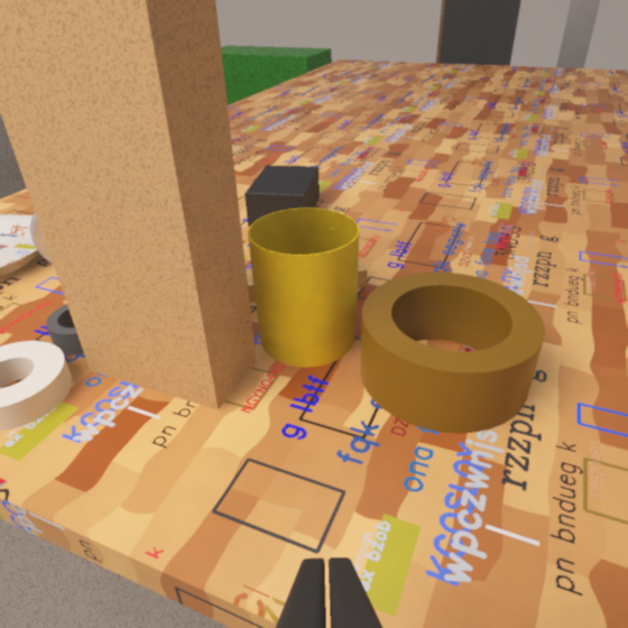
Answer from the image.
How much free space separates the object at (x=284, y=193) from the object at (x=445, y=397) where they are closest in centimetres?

20.3 cm.

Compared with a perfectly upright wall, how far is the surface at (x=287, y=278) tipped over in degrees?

0 degrees.

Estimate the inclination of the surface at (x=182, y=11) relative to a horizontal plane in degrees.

90 degrees.

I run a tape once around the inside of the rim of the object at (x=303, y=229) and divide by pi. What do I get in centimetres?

7.3 cm.

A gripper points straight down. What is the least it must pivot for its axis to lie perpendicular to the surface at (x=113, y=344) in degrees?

90 degrees.

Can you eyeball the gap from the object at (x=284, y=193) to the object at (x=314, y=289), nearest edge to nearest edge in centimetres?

14.2 cm.

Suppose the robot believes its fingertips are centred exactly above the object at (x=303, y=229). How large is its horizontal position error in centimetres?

24.1 cm.

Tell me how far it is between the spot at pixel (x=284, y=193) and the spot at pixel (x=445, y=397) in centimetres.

32.0 cm.

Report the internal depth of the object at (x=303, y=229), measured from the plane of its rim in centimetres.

8.7 cm.

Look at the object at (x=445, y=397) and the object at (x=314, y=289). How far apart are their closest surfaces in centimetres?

1.0 cm.

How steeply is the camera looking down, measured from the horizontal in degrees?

34 degrees.

